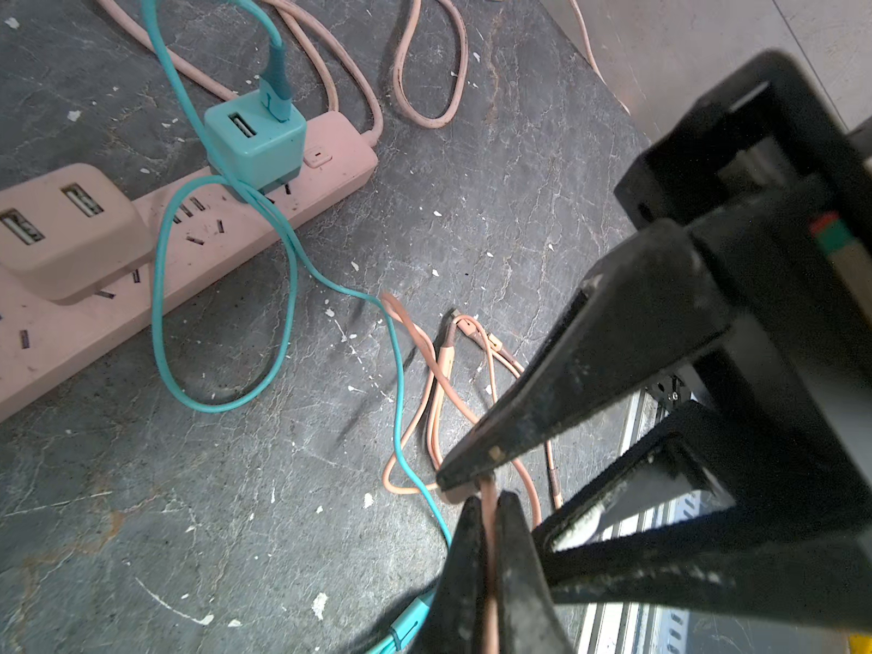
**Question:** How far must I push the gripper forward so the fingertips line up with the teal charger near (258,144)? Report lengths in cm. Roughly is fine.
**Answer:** about 13 cm

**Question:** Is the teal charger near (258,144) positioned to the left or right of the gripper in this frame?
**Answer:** left

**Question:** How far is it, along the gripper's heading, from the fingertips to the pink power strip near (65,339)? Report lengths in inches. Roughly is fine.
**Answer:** about 3 in

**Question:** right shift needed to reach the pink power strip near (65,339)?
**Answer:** nope

